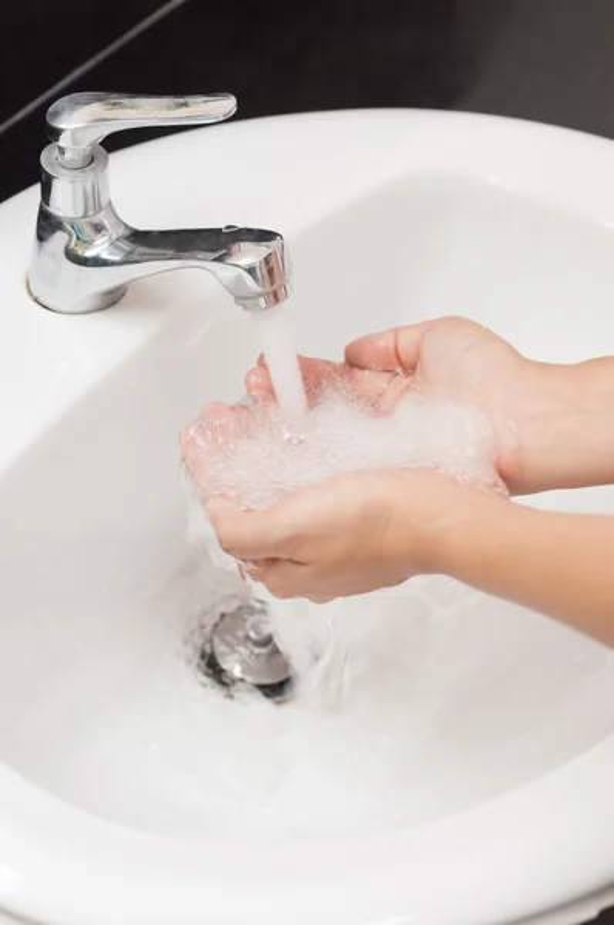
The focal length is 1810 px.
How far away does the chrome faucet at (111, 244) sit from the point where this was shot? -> 92.4 cm.
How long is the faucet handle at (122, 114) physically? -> 9.1 cm.
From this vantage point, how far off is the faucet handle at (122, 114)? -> 86.5 cm.
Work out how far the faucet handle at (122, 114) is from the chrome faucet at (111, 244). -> 8.1 cm.
